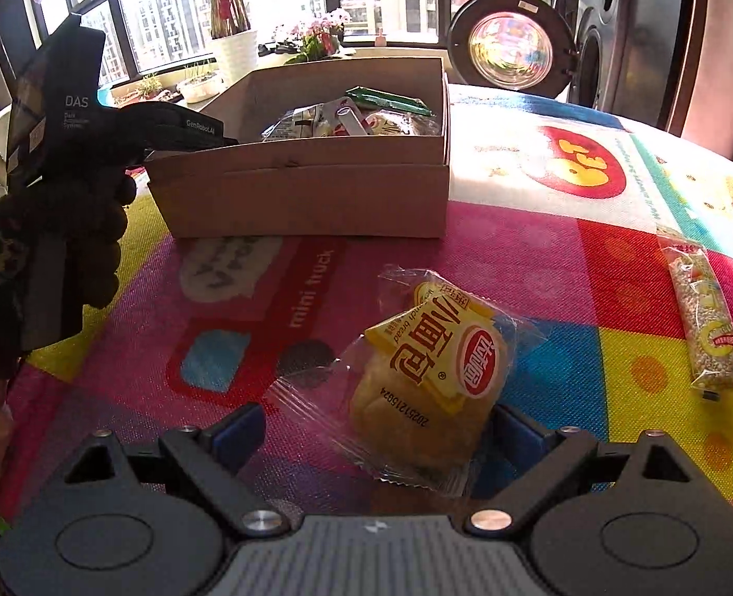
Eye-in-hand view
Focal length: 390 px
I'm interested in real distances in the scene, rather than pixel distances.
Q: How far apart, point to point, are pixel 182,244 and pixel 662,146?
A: They're about 19.6 inches apart.
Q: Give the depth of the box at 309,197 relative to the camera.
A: It's 9.1 inches away.
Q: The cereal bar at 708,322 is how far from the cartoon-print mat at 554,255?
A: Somewhere around 4.2 inches.
